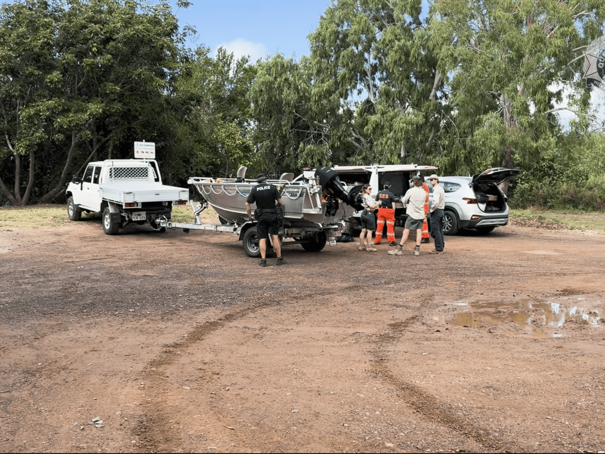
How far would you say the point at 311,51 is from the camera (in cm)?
3074

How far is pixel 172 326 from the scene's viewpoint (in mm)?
6711

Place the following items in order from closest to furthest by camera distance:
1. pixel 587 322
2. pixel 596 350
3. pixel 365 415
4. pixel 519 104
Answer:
pixel 365 415, pixel 596 350, pixel 587 322, pixel 519 104

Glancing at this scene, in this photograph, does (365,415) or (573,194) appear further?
(573,194)

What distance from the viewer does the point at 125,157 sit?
1196 inches

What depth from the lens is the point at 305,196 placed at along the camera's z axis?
11623 mm

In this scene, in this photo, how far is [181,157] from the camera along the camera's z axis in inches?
1305

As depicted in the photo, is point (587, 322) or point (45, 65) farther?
point (45, 65)

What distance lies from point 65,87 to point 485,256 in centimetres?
2086

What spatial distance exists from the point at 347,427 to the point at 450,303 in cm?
440

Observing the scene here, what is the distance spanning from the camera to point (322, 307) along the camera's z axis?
25.6 feet

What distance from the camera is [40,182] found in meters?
31.2

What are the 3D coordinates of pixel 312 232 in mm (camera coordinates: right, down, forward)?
(197, 97, 12200)

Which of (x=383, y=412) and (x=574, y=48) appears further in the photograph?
(x=574, y=48)

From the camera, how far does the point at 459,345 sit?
607 cm

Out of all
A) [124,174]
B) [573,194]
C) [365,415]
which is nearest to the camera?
[365,415]

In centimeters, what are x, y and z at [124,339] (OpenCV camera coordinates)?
(-175, 111, 615)

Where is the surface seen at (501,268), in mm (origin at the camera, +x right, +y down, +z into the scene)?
(3447, 712, 11106)

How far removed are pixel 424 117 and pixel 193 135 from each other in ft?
45.5

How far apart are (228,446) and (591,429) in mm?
2281

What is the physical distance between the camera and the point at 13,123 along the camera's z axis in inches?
1066

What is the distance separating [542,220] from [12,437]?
1996cm

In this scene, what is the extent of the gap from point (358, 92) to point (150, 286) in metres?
23.4
